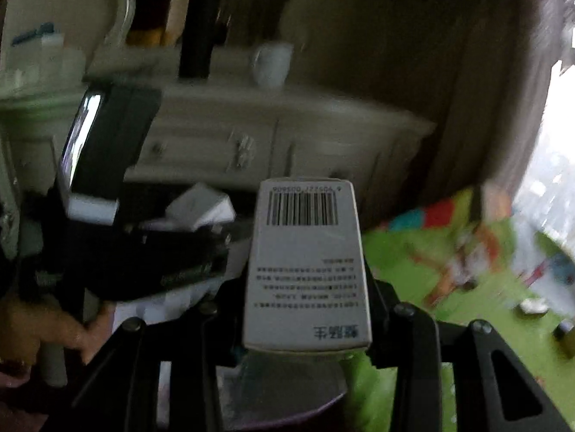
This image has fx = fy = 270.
the barcode-labelled white box z-depth:
3 inches
